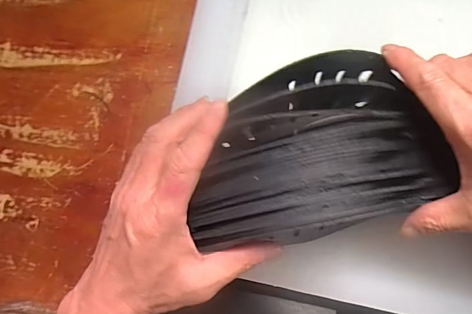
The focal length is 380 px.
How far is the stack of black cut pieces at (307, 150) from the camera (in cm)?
27.6
